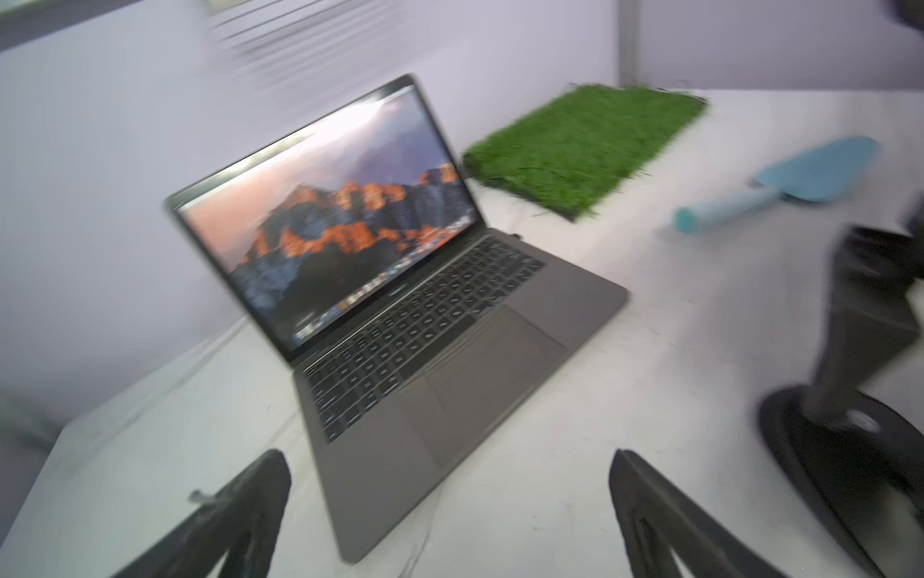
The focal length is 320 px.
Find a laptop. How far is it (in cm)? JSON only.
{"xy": [421, 318], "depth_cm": 36.6}
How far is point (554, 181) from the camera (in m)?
0.47
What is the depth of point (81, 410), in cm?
49.1
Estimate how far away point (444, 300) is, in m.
0.37
